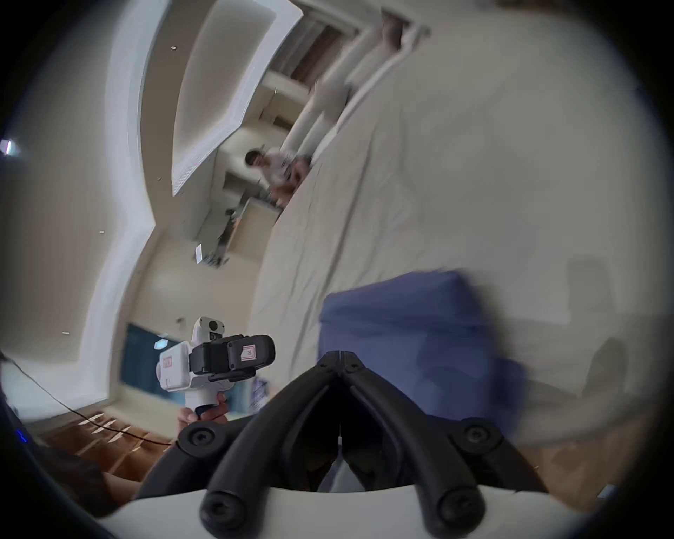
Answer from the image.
* **depth difference (the point at (375, 102) farther than the point at (238, 376)):** 351mm
* **distance from camera to the point at (397, 160):** 313mm
* **closer: the point at (178, 167) or the point at (171, 177):** the point at (171, 177)
* **nearer of the point at (321, 280) and the point at (452, 177):** the point at (452, 177)
